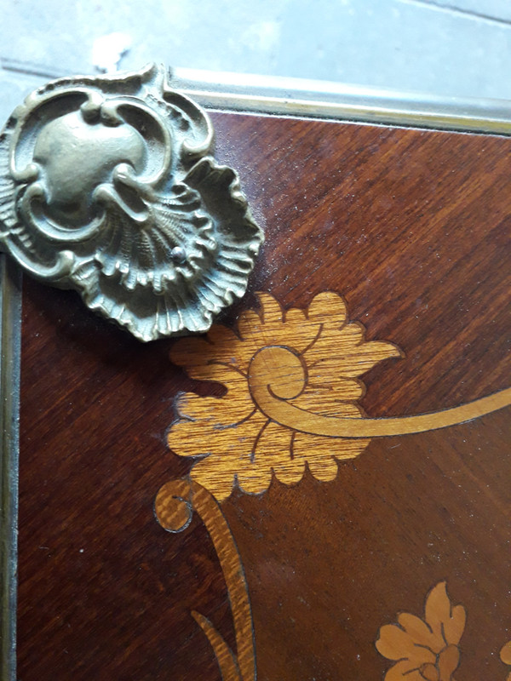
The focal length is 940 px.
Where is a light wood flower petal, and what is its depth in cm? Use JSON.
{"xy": [444, 615], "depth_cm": 27.5}
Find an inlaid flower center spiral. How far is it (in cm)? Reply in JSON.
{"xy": [279, 371], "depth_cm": 27.2}
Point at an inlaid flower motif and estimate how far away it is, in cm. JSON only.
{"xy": [240, 415], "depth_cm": 27.1}
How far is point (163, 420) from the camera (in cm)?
27.0
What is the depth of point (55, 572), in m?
0.266
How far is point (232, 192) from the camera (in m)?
0.259
